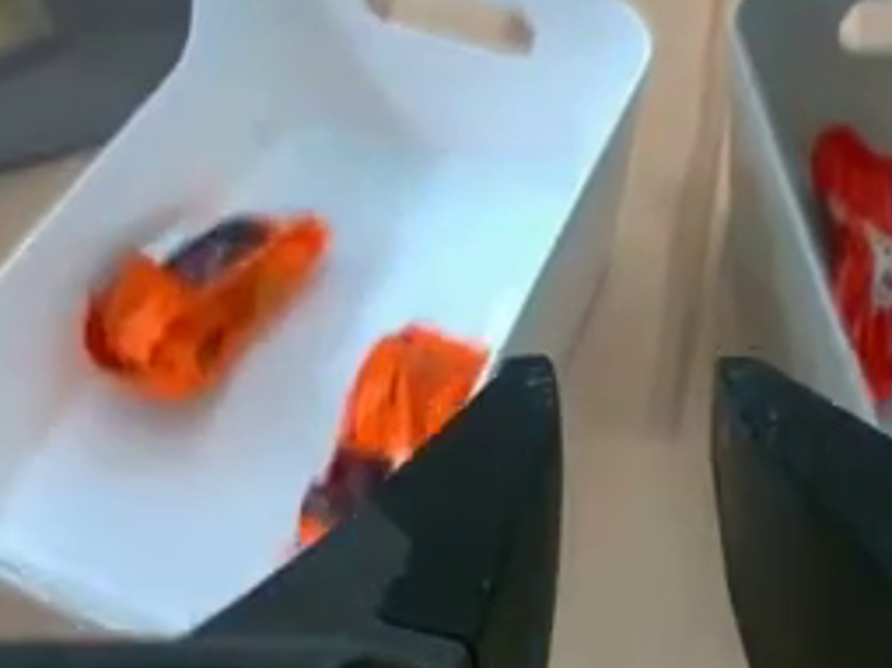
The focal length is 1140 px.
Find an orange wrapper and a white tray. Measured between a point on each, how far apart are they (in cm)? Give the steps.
Orange wrapper: at (180, 316), depth ≈ 30.4 cm
White tray: at (358, 120), depth ≈ 38.1 cm
Gap across the image ≈ 6.8 cm
Depth gap = 38.1 − 30.4 = 7.7 cm
Total distance = √(gap across the image² + depth gap²) = √(6.8² + 7.7²) = 10.3 cm
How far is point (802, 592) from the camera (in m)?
0.078
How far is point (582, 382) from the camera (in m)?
0.326
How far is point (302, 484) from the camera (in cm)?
30.2
